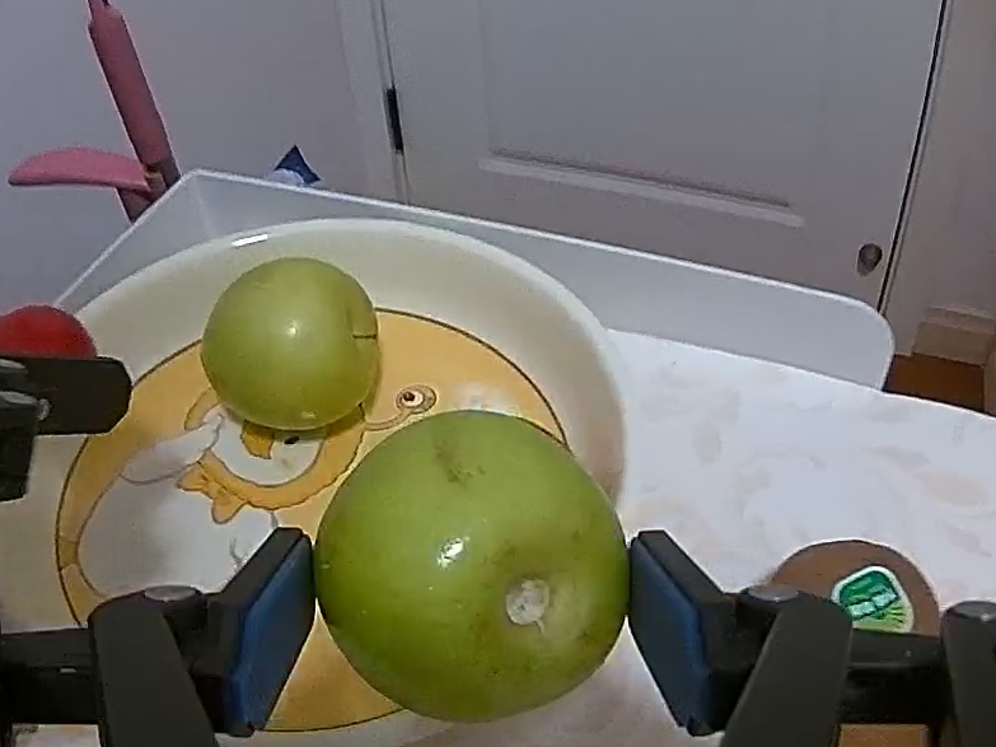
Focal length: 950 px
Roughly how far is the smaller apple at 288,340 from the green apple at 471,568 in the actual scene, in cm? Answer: 16.9 cm
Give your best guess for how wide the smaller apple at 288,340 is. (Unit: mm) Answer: 56 mm
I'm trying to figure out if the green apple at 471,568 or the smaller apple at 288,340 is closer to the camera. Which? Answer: the green apple
